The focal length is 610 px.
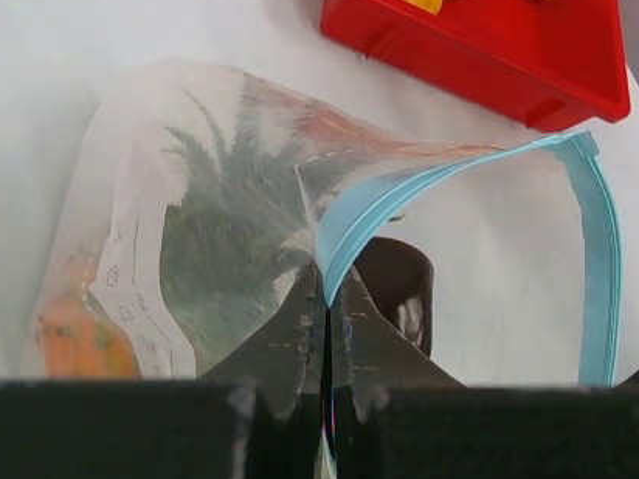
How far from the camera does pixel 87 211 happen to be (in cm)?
35.4

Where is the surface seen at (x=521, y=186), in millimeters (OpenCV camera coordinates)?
(185, -48, 548)

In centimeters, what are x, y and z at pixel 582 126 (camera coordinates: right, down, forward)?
(27.2, -11.7, 61.2)

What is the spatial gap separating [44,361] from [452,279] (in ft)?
0.971

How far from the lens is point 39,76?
1.265 ft

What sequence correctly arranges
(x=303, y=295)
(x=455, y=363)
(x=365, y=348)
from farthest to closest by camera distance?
(x=455, y=363) → (x=303, y=295) → (x=365, y=348)

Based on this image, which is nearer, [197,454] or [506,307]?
[197,454]

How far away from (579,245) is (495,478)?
0.577 meters

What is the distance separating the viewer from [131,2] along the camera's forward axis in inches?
16.87

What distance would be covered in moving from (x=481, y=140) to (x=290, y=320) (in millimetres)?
471

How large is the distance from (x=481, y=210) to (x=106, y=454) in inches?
20.01

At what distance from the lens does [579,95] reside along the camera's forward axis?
49.9 cm

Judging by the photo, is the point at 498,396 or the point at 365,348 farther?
the point at 365,348

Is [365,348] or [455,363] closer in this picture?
[365,348]

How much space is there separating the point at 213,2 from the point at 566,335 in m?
0.399

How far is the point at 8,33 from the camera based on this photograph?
0.386 metres

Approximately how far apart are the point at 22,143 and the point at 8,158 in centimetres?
1.3

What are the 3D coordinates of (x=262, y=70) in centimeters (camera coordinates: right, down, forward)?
(-4.3, -13.0, 46.0)

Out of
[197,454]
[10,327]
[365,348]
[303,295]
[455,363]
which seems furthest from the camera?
[455,363]

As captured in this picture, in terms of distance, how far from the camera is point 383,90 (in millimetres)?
508

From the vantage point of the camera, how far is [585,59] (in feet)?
1.874

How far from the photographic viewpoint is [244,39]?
461mm

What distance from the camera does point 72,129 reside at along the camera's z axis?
15.13 inches
